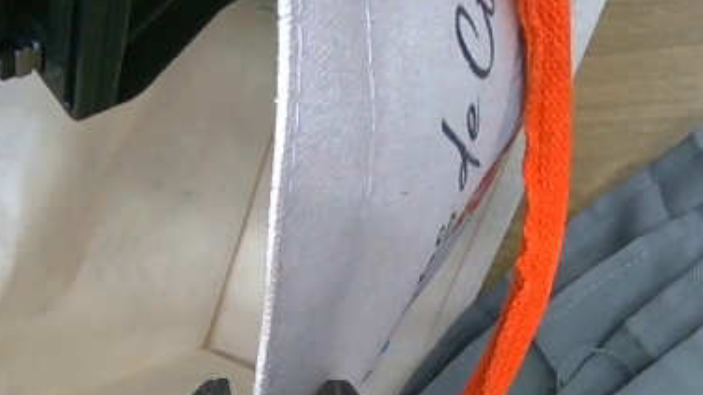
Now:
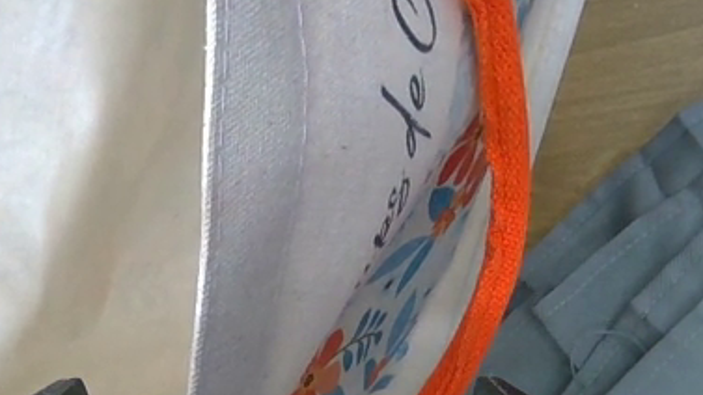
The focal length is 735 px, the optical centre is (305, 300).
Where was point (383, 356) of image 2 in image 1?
hidden
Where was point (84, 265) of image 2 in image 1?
[60, 237]
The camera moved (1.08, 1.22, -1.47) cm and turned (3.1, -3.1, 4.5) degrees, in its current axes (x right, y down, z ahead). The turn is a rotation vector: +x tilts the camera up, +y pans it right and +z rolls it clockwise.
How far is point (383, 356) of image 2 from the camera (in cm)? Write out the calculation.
In image 1: hidden, so can't triangulate
Depth by eye ≈ 33.1 cm
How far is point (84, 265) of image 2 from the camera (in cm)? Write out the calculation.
In image 1: (60, 237)
Lens distortion: small
Corrected for the turn = (60, 237) rotated by (-3.1, 3.1, -4.5) degrees = (101, 295)
Parallax in y = 295 − 265 = 30 px
Pixels from centre = 295 − 300 = -5 px
Depth = (focal length × move down − pixels from centre × move ahead) ÷ parallax = (735 × 1.22 − (-5) × (-1.47)) ÷ 30 = (896.7 − 7.35) ÷ 30 = 889.35 ÷ 30 = 29.6 cm
